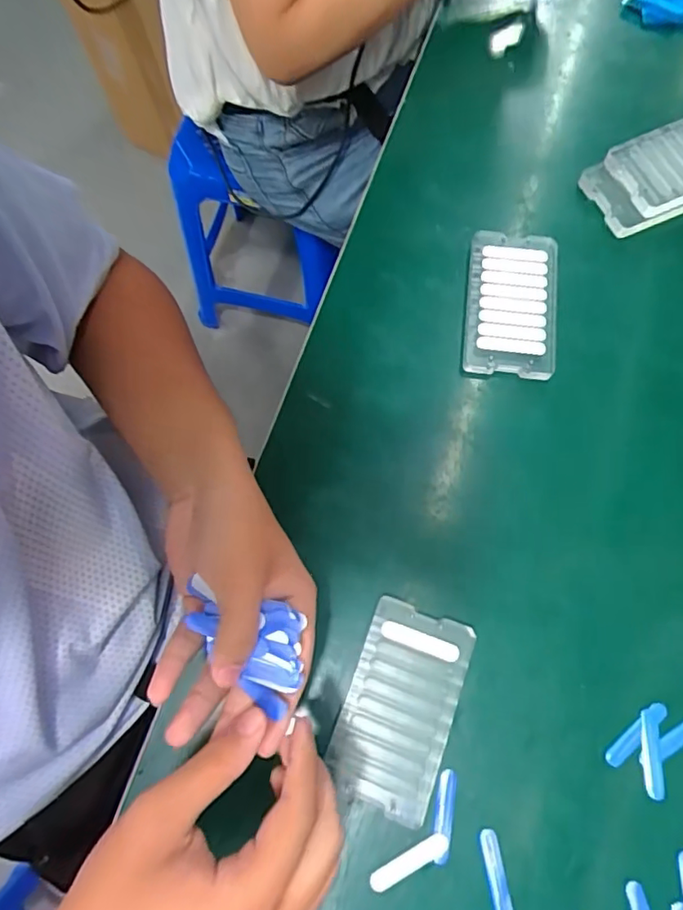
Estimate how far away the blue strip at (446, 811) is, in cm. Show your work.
Opposite edges: (448, 768), (439, 865)
Physical size ≈ 6.0 cm
Size in pixels = √((448 - 439)² + (865 - 768)²) = 97 px
Focal length ≈ 550 px
Distance = focal length × physical size / size in pixels = 550 × 6.0 / 97 = 34.0 cm
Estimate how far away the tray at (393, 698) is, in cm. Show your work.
Opposite edges: (454, 620), (388, 819)
Physical size ≈ 13.4 cm
Size in pixels = √((454 - 388)² + (819 - 620)²) = 210 px
Distance = focal length × physical size / size in pixels = 550 × 13.4 / 210 = 35.1 cm
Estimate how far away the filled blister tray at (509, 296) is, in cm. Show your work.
Opposite edges: (530, 235), (520, 378)
Physical size ≈ 11.3 cm
Size in pixels = √((530 - 520)² + (378 - 235)²) = 143 px
Distance = focal length × physical size / size in pixels = 550 × 11.3 / 143 = 43.5 cm
